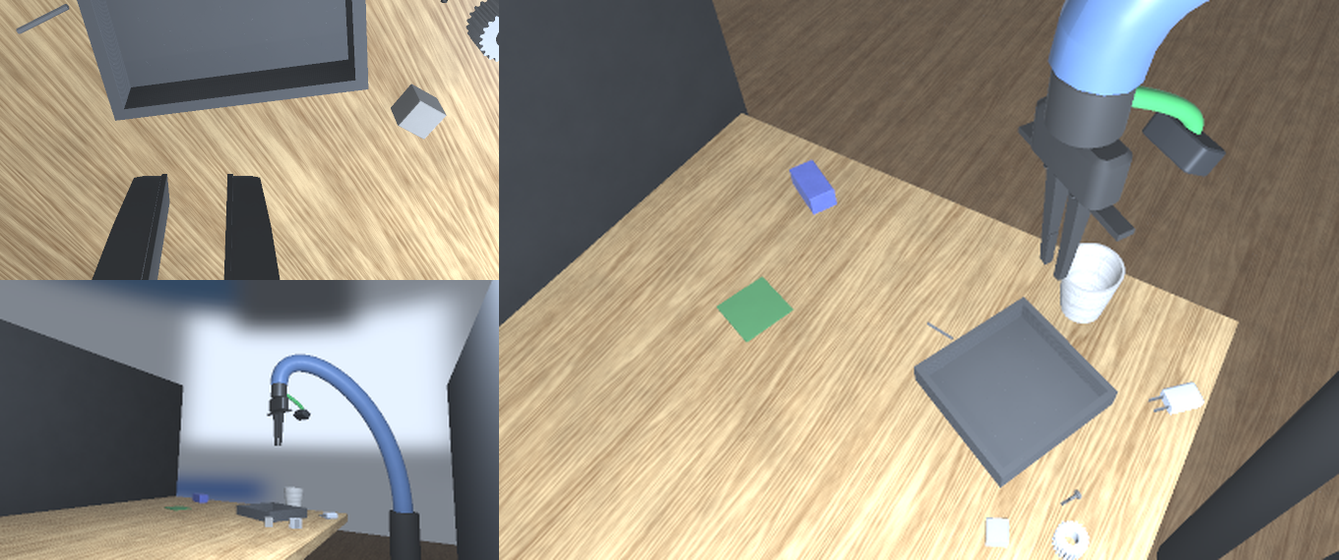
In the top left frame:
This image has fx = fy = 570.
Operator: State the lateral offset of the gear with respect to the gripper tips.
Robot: 156 millimeters to the right
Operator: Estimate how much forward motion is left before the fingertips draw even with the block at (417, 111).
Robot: ~201 millimeters
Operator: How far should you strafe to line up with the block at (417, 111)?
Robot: 121 millimeters to the right
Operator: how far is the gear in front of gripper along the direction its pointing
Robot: ~200 millimeters
